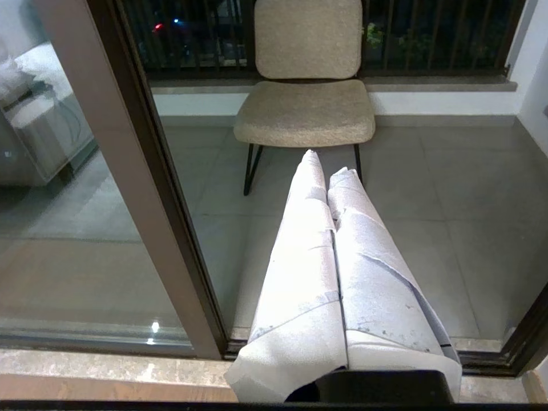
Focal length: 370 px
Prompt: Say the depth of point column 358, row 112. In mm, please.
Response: approx. 1606 millimetres

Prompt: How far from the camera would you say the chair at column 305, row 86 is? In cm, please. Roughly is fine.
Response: approx. 189 centimetres

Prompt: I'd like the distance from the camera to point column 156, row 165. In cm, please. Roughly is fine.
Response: approx. 70 centimetres

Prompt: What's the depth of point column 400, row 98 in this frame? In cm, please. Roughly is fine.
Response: approx. 216 centimetres

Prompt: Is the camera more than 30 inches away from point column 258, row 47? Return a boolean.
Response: true

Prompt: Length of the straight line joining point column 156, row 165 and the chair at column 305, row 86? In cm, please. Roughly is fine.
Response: approx. 136 centimetres

